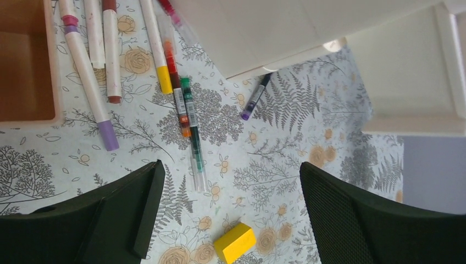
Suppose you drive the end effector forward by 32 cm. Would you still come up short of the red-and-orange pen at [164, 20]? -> No.
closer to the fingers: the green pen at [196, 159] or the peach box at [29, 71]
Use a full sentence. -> Checking the green pen at [196, 159] against the peach box at [29, 71], the one nearer my gripper is the green pen.
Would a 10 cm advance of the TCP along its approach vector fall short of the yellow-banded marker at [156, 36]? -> Yes.
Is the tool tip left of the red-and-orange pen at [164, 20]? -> No.
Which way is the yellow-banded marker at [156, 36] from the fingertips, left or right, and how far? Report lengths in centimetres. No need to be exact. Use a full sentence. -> With respect to the gripper tips, the lateral displacement of the yellow-banded marker at [156, 36] is 8 cm left.
